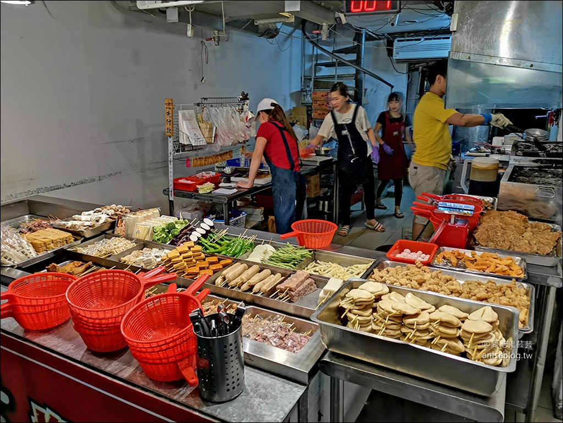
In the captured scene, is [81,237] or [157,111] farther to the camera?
[157,111]

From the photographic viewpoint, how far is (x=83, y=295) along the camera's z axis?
1762mm

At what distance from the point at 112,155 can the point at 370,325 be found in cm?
358

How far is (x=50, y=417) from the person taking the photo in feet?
5.96

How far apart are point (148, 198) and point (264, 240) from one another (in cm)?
270

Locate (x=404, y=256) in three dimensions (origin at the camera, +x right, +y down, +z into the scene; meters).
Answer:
(0.68, 0.25, 2.26)

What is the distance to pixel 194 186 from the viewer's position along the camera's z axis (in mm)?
4367

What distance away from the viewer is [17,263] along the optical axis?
2332mm

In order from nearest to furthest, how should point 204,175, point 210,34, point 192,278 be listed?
point 192,278 → point 204,175 → point 210,34

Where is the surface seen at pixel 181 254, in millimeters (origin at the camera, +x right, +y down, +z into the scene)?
(-561, 244, 2305)

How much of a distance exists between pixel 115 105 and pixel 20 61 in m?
3.12

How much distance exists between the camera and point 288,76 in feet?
25.7

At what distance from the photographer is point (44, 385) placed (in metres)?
1.78

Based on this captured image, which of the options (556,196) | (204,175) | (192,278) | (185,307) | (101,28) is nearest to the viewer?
(185,307)

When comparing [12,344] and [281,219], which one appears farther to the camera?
[281,219]

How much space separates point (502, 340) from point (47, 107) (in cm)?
324

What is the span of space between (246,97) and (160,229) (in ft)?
10.5

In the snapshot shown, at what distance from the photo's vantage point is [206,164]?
4805 mm

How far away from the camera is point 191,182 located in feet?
14.3

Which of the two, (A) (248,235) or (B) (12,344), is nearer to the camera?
(B) (12,344)

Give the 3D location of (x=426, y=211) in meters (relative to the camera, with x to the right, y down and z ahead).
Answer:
(0.94, 0.00, 2.67)

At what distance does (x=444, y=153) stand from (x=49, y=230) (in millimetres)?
3416

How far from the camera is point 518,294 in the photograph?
5.94 feet
